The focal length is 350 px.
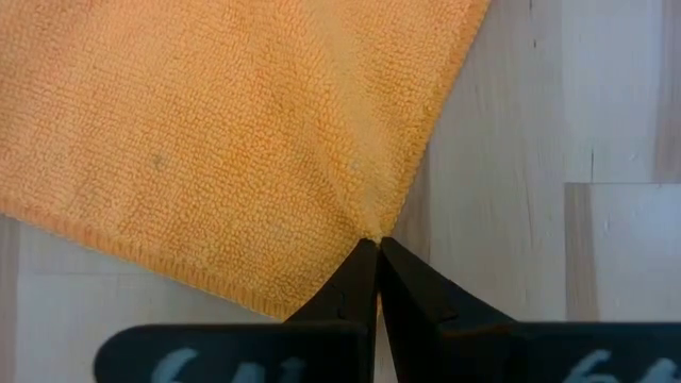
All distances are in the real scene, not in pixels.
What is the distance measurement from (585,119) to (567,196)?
0.082ft

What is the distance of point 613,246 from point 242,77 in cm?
13.0

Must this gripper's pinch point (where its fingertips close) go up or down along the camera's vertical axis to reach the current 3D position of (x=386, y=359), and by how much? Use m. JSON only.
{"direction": "down", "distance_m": 0.033}

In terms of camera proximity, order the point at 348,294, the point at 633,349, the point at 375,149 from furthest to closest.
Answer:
the point at 375,149 > the point at 348,294 > the point at 633,349

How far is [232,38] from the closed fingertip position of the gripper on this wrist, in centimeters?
8.3

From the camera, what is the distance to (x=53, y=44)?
10.9cm

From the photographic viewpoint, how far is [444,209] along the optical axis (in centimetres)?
10.8

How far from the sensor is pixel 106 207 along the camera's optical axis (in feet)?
0.353

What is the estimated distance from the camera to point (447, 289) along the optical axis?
0.232 ft

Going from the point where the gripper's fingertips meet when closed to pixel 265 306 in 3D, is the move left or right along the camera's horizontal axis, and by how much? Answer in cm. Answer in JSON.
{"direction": "left", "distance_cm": 3.4}

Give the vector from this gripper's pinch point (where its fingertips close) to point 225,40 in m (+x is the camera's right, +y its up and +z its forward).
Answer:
(-0.048, 0.068, 0.000)

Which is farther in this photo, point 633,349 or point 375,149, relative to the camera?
point 375,149

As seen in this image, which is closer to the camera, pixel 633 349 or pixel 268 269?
pixel 633 349

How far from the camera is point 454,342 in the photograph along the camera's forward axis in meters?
0.049

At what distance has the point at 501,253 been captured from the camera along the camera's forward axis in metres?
0.109

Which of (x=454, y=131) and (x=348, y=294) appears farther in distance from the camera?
(x=454, y=131)

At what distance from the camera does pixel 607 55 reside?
10.8 centimetres

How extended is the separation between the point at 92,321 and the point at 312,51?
0.110 m

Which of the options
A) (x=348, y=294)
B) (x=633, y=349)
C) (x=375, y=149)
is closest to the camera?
(x=633, y=349)

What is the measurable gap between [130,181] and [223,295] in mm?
47

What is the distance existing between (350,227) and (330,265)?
1.4 centimetres

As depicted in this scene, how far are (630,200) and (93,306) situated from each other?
174mm

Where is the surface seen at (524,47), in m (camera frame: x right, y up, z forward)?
(0.057, 0.047, 0.108)

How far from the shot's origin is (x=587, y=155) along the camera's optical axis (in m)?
0.108

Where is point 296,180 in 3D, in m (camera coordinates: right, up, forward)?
(-0.015, 0.005, 0.108)

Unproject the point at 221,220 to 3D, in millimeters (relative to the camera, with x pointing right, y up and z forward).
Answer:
(-38, -8, 108)

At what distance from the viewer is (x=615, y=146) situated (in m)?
0.108
